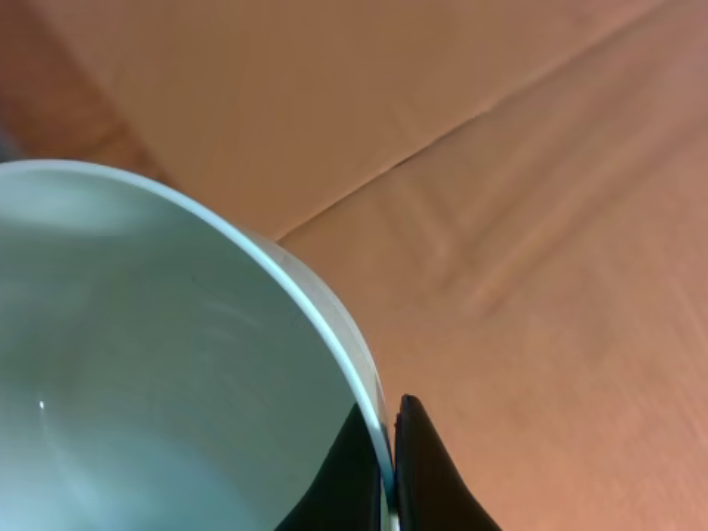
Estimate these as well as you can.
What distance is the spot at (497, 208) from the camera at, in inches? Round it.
Roughly 10 in.
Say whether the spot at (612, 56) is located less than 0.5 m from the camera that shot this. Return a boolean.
True
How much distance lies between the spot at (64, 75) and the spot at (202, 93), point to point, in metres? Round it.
Roughly 0.09 m.
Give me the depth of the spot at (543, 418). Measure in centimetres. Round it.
Roughly 31 cm.
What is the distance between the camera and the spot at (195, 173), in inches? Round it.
Roughly 13 in.
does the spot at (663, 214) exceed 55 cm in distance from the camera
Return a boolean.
False
